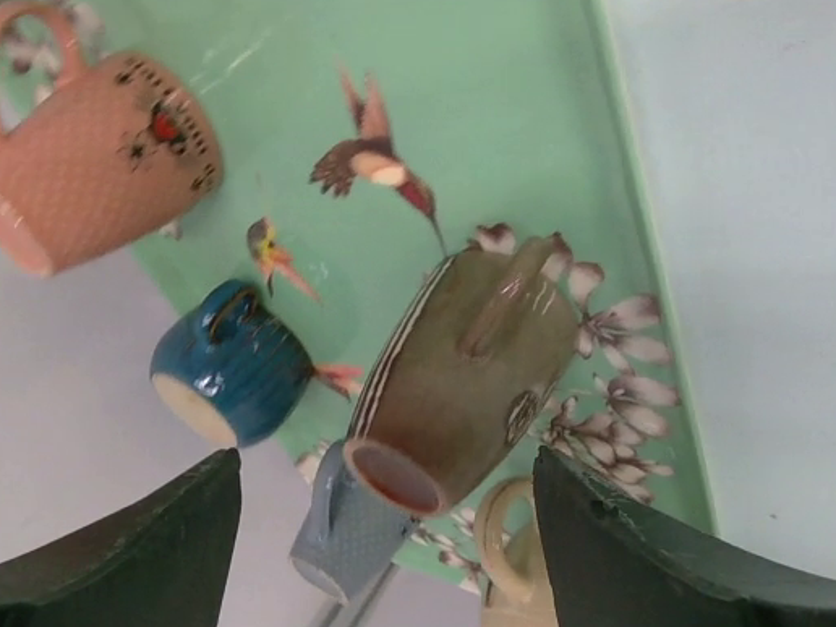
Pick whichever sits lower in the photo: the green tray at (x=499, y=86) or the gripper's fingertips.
The gripper's fingertips are lower in the photo.
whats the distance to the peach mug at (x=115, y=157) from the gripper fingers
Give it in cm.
The fingertips are 18.0 centimeters from the peach mug at (x=115, y=157).
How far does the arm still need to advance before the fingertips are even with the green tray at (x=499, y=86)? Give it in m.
Approximately 0.107 meters.
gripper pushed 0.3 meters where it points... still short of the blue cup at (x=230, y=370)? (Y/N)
N
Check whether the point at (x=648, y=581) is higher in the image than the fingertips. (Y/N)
N.
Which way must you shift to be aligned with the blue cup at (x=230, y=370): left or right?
Left, as far as I can tell.
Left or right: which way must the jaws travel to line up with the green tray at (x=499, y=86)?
Easy: right.
